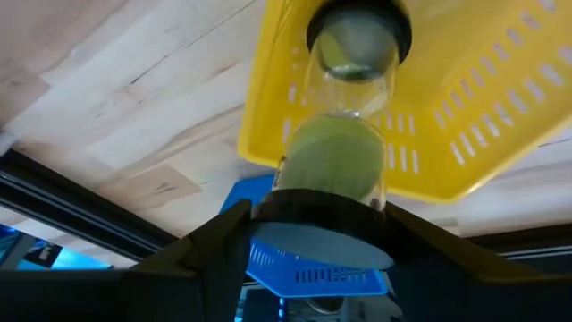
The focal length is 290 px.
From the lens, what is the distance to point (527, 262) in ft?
0.91

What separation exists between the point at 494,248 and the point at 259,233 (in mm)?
294

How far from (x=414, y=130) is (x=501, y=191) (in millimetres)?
136

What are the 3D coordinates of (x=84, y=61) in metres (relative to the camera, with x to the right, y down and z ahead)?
(-0.117, -0.060, 0.166)

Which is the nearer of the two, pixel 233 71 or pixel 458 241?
pixel 458 241

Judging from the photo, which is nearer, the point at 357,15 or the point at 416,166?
the point at 357,15

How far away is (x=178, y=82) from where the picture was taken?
174 mm

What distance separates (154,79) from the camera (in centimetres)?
17.3

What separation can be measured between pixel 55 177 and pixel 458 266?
31.4cm

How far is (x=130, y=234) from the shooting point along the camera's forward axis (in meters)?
0.32

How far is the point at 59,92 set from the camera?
0.609 ft

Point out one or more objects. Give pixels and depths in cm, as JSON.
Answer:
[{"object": "black end cap", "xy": [320, 209], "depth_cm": 7.6}]

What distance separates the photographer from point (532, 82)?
113 millimetres

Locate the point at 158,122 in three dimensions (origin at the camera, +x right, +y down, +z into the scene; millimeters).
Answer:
(-90, -29, 201)

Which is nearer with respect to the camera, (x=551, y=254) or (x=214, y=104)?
(x=214, y=104)

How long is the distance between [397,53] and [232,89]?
95mm

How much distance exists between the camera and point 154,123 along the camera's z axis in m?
0.20

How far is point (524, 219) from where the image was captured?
265 millimetres
